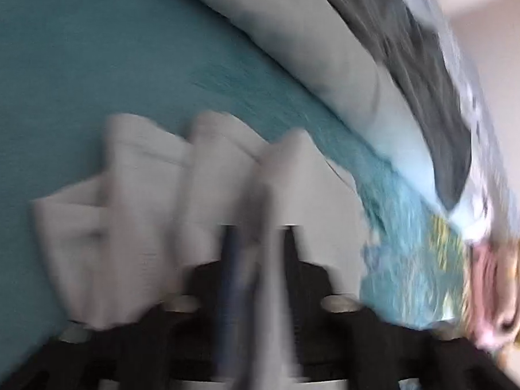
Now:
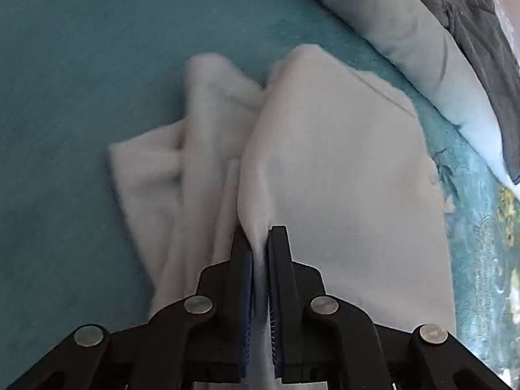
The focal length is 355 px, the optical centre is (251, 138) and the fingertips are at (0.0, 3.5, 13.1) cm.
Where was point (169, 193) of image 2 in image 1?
[91, 247]
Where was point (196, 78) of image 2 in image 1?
[114, 137]
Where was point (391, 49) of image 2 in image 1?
[321, 88]
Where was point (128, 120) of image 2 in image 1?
[51, 177]
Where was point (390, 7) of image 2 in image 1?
[321, 49]
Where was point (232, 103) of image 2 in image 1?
[151, 157]
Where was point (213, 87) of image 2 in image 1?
[131, 145]
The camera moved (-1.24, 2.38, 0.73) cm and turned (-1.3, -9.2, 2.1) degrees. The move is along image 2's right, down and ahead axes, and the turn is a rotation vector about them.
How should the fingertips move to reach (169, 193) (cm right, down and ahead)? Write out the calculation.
In image 1: (91, 247)
Lens distortion: too large to triangulate
Depth ≈ 14.0 cm
Right of the camera = (x - centre x) · depth / focal length = (169 - 251) · 14.0 / 355 = -3.2 cm
Down from the camera = (y - centre y) · depth / focal length = (193 - 138) · 14.0 / 355 = 2.2 cm
From the fingertips = (right, down, depth) - fingertips = (-3.2, 2.2, 14.0) - (0.0, 3.5, 13.1) = (-3.2, -1.3, 0.9) cm
Between the fingers? maybe
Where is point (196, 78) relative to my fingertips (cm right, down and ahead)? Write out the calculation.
In image 1: (114, 137)
Lens distortion: small
Without the rotation = (114, 137) rotated by (1.3, 9.2, -2.1) degrees = (176, 133)
Shift in y = 133 - 78 = 55 px
Pixels from centre = 133 - 138 = -5 px
Depth = (focal length · move down - pixels from centre · move ahead) / shift = (355 · 2.38 - (-5) · 0.73) / 55 = (844.9 - (-3.65)) / 55 = 848.55 / 55 = 15.4 cm
Right of the camera = (x - centre x) · depth / focal length = (196 - 251) · 15.4 / 355 = -2.4 cm
Down from the camera = (y - centre y) · depth / focal length = (78 - 138) · 15.4 / 355 = -2.6 cm
From the fingertips = (right, down, depth) - fingertips = (-2.4, -2.6, 15.4) - (0.0, 3.5, 13.1) = (-2.4, -6.1, 2.3) cm
Between the fingers? no
